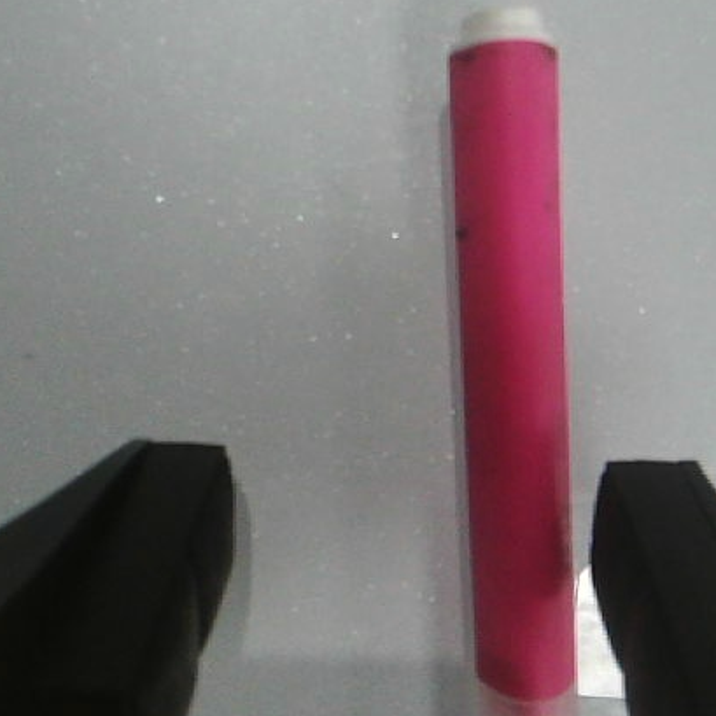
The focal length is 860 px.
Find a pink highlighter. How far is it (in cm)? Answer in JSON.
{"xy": [503, 63], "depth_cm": 11.4}
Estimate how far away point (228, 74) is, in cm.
12.8
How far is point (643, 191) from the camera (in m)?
0.136
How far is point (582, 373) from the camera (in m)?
0.137
